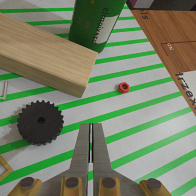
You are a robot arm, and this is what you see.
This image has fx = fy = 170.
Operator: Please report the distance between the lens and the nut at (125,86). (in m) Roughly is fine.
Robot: It's about 0.22 m away.
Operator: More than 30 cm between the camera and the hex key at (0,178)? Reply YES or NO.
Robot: NO
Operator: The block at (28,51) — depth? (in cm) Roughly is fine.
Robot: It's roughly 17 cm from the lens.
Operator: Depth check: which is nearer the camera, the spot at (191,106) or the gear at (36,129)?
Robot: That would be the gear at (36,129).
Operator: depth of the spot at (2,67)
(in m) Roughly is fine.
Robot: It's roughly 0.18 m from the lens.
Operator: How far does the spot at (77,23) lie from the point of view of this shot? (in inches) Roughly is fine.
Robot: It's roughly 8 in from the lens.
